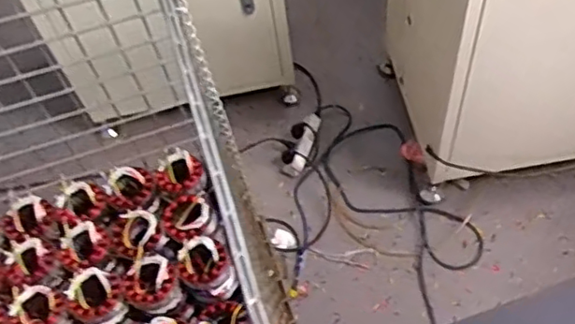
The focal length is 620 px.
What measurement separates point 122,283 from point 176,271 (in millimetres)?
86

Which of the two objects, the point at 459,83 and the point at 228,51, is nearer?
the point at 459,83

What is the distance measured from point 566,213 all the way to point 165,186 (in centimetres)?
96.2

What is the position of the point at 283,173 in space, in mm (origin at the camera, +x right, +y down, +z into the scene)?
(-6, 31, 1604)

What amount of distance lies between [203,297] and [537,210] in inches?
34.14

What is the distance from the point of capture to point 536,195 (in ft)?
4.845

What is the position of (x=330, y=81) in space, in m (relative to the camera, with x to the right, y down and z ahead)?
(0.126, -0.226, 1.770)

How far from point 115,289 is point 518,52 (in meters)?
0.875

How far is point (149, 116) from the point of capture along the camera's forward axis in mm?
1120

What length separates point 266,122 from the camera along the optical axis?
177.6 centimetres

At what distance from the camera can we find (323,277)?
1.465 metres

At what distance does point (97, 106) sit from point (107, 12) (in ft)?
0.656

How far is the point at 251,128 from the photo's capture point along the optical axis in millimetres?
1790

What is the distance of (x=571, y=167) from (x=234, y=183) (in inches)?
33.83

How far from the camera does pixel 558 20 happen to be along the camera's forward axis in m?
1.157

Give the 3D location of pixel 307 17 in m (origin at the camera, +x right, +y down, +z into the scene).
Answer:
(0.054, -0.367, 1.602)

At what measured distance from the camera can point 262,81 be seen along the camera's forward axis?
5.457ft

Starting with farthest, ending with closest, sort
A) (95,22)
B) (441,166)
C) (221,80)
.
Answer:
(221,80) → (441,166) → (95,22)

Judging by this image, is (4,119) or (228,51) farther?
(228,51)

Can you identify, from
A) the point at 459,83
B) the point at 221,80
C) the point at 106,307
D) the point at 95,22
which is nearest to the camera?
the point at 95,22

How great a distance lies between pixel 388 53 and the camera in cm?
170.4

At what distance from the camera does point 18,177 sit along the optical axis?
1.145 m
